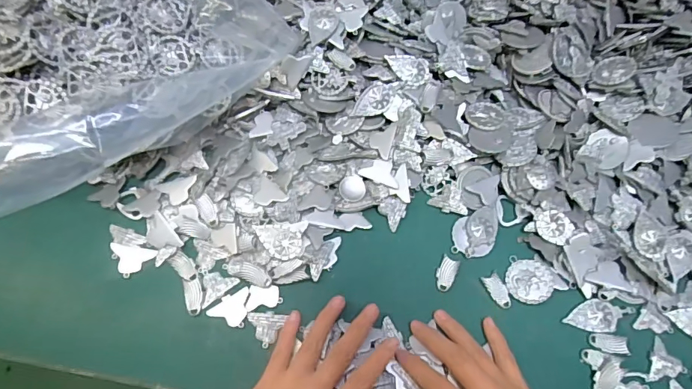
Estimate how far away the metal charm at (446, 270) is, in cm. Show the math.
Opposite edges: (453, 259), (438, 290)
Actual span ≈ 2.9 cm
Span in pixels = √((453 - 438)² + (290 - 259)²) = 34 px
Focal length ≈ 450 px
Distance from the camera = focal length · actual span / span in pixels = 450 · 2.9 / 34 = 38.4 cm
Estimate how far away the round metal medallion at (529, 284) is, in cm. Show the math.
Opposite edges: (504, 281), (554, 281)
Actual span ≈ 4.1 cm
Span in pixels = 554 - 504 = 50 px
Distance from the camera = focal length · actual span / span in pixels = 450 · 4.1 / 50 = 36.9 cm
